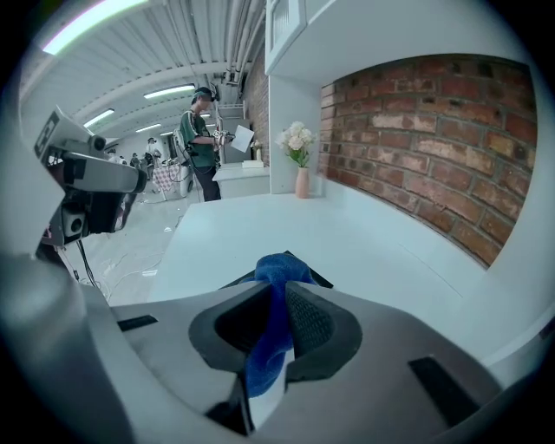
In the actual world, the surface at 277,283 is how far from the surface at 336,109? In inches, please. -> about 28.2in
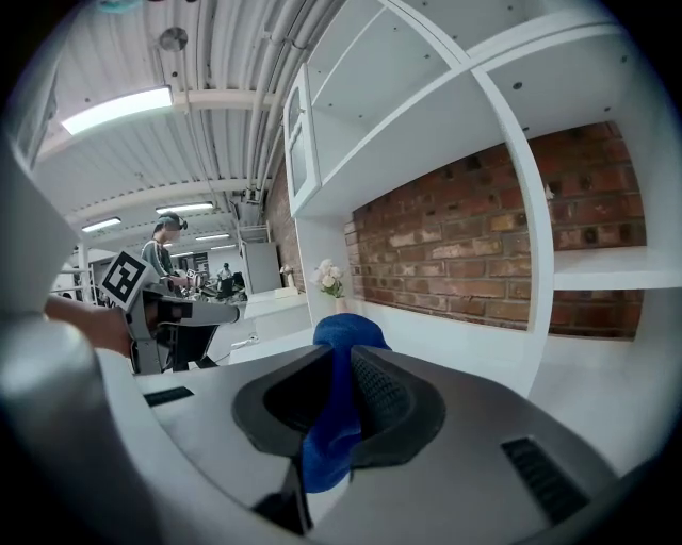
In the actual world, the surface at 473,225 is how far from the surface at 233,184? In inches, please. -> about 148.4in
